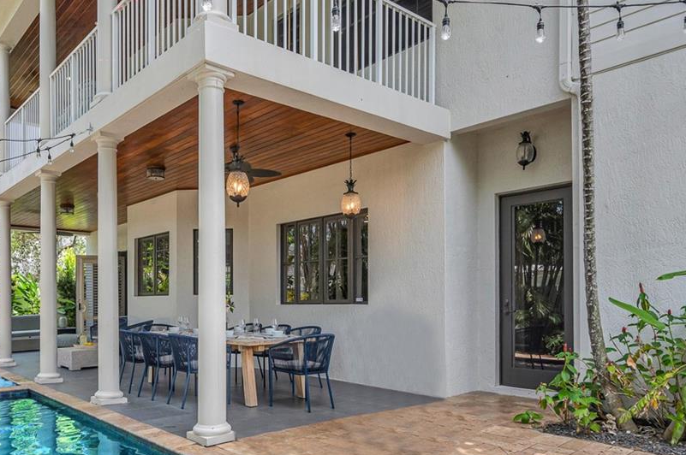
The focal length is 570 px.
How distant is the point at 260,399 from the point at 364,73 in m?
4.62

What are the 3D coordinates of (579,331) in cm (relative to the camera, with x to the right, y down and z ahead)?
(260, 122, 683)

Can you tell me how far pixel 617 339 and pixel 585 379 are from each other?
507 mm

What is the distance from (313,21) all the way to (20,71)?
9335mm

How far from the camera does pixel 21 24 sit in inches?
420

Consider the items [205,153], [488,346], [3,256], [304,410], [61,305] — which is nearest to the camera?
[205,153]

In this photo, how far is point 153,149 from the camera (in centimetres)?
850

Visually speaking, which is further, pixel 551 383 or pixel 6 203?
pixel 6 203

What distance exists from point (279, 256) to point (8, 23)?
22.0 ft

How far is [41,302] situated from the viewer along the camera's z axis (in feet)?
28.5

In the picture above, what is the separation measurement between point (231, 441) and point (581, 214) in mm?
4289

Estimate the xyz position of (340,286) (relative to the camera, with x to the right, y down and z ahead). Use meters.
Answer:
(-0.10, 0.97, 9.17)

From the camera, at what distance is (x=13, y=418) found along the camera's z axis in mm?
6462

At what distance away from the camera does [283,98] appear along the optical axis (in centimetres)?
609

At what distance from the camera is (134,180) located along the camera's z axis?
1056 cm

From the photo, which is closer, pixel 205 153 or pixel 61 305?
pixel 205 153

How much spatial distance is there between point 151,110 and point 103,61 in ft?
5.05

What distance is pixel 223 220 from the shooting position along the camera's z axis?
516 centimetres

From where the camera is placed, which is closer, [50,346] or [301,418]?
[301,418]

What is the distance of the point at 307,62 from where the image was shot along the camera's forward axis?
20.0 ft

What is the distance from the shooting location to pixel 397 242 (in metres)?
8.40

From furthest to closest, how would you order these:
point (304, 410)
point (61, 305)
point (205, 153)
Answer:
point (61, 305)
point (304, 410)
point (205, 153)

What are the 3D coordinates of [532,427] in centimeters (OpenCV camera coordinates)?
(187, 205, 592)
